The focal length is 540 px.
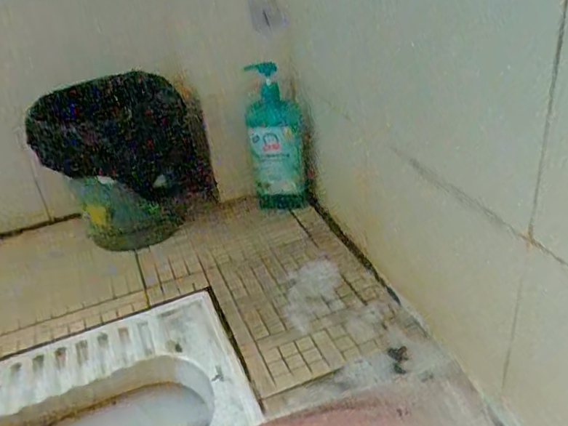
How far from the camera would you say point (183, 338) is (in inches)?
31.58

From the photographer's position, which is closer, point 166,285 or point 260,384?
point 260,384

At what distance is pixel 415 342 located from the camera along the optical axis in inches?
28.76

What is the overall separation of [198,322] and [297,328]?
6.56 inches

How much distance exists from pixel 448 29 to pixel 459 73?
77mm

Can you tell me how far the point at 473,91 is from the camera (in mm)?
969

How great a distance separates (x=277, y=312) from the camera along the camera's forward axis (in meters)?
0.814

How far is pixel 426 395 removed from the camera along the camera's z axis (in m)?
0.651

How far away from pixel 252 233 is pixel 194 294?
0.641 feet

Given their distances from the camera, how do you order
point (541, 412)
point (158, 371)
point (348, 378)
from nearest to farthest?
point (541, 412) → point (348, 378) → point (158, 371)

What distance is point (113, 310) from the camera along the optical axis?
0.879 m

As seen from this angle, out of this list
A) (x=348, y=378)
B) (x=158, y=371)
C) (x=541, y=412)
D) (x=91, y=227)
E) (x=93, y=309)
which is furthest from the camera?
(x=91, y=227)

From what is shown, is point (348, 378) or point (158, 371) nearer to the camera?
point (348, 378)

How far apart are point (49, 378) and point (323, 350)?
15.26 inches

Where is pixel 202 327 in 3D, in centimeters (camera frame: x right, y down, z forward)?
(-12.4, 17.5, 82.0)

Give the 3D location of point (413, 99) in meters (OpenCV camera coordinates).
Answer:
(0.227, -0.199, 0.945)

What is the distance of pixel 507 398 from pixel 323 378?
0.220 m

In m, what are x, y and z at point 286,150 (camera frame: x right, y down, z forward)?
(0.005, -0.116, 1.005)

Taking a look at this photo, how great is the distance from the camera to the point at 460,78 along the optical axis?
950mm

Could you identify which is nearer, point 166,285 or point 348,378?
point 348,378

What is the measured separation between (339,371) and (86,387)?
0.348m

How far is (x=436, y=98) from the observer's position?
3.077 feet

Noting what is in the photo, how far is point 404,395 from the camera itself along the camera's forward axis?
2.148 feet
